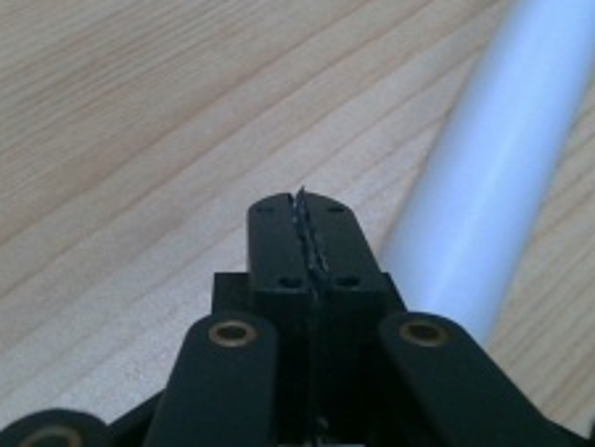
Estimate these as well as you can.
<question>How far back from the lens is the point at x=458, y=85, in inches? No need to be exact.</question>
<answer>Looks like 6 inches.</answer>
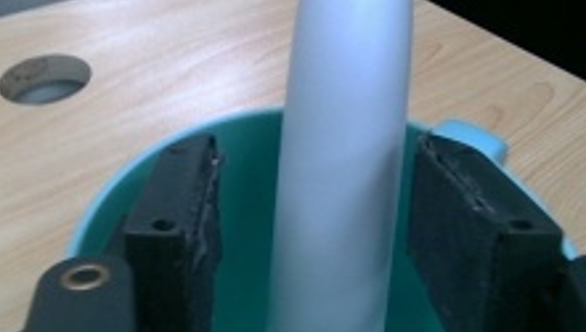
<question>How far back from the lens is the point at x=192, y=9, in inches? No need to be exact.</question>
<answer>Looks like 15 inches.</answer>
